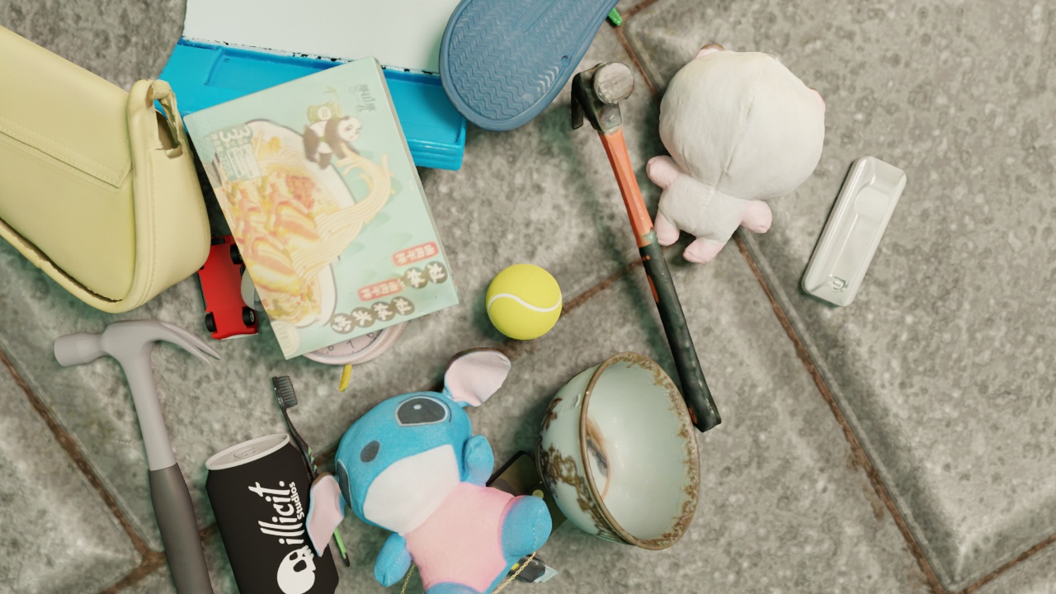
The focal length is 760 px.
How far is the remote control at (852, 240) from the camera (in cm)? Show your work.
Opposite edges: (884, 162), (822, 300)
Real span across the line of sight ~ 13.6 cm
Apparent span = sqrt((884 - 822)**2 + (300 - 162)**2) = 151 px
Depth = focal length * real span / apparent span = 760 * 13.6 / 151 = 68.5 cm
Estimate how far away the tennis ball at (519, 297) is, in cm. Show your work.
Opposite edges: (485, 301), (563, 301)
Real span across the line of sight ~ 6.7 cm
Apparent span = 563 - 485 = 78 px
Depth = focal length * real span / apparent span = 760 * 6.7 / 78 = 65.3 cm
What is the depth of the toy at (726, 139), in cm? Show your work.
Opposite edges: (708, 43), (708, 261)
Real span across the line of sight ~ 18.3 cm
Apparent span = 261 - 43 = 218 px
Depth = focal length * real span / apparent span = 760 * 18.3 / 218 = 63.8 cm
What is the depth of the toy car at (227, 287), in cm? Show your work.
Opposite edges: (214, 240), (238, 336)
Real span across the line of sight ~ 8.6 cm
Apparent span = sqrt((238 - 214)**2 + (336 - 240)**2) = 99 px
Depth = focal length * real span / apparent span = 760 * 8.6 / 99 = 66.0 cm
